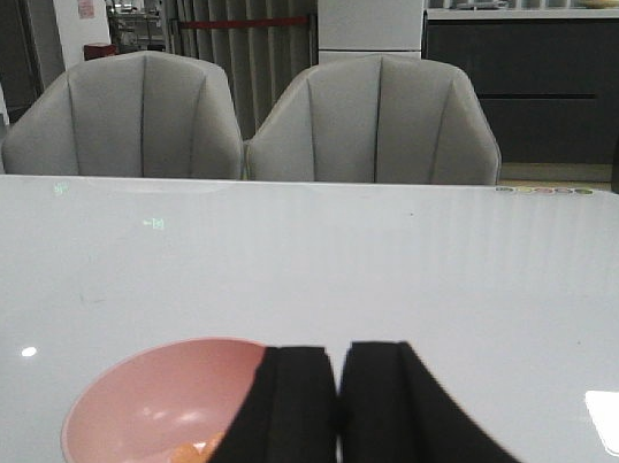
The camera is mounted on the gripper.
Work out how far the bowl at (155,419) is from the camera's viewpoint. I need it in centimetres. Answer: Approx. 36.8 cm
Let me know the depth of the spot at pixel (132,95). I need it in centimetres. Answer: Approx. 122.4 cm
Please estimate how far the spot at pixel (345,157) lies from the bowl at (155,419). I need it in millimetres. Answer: Approx. 856 mm
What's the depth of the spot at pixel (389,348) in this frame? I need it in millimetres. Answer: Approx. 112 mm
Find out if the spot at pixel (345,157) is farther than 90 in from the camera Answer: No
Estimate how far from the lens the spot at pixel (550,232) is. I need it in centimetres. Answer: Approx. 69.3 cm
